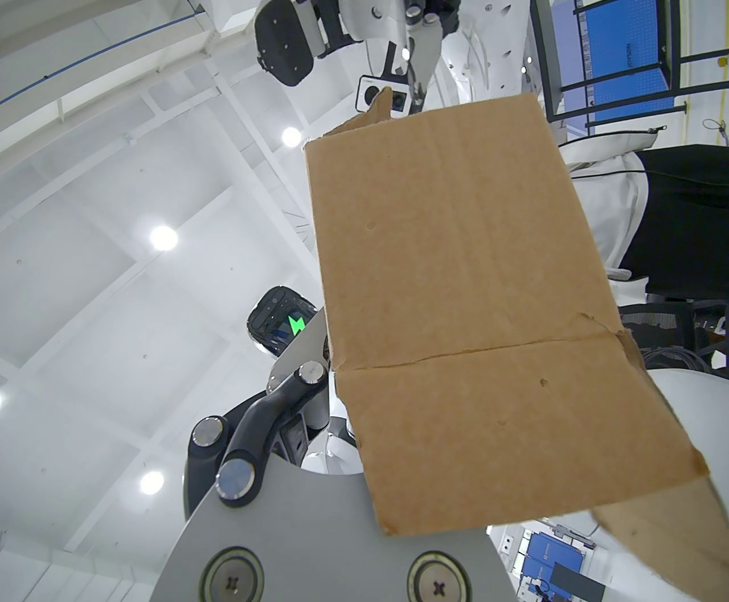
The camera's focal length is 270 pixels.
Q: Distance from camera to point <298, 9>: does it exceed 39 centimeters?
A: no
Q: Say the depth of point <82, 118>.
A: I'd estimate 338.4 centimeters.
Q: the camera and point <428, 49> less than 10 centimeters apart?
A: no
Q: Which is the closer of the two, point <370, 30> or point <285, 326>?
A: I'd say point <370, 30>.
